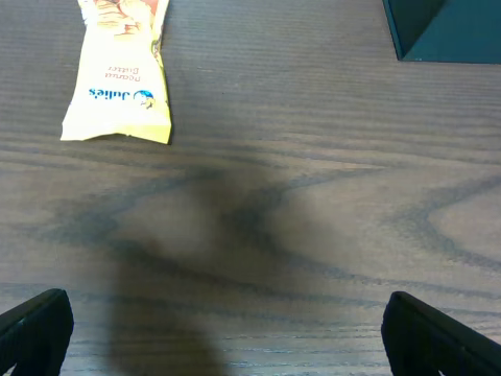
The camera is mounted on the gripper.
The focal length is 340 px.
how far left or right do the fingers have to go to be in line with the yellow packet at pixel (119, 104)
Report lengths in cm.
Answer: 6 cm to the left to line up with the yellow packet at pixel (119, 104).
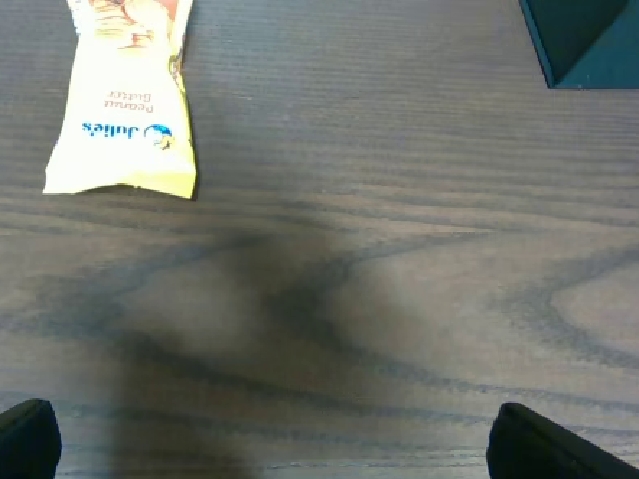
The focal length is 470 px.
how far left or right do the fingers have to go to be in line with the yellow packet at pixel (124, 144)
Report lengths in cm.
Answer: 6 cm to the left to line up with the yellow packet at pixel (124, 144).
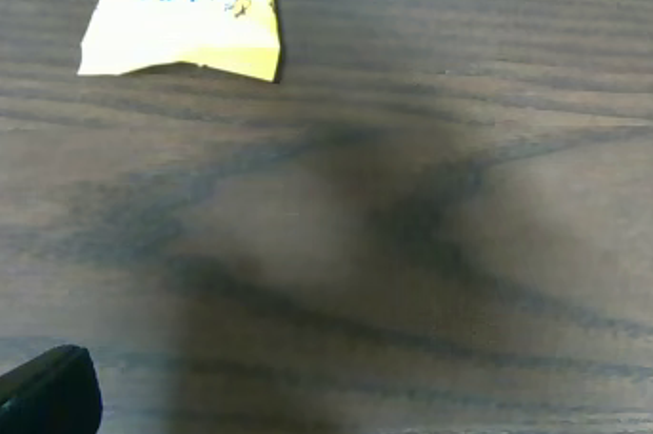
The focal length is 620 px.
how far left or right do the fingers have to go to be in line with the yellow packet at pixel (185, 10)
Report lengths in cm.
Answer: 6 cm to the left to line up with the yellow packet at pixel (185, 10).
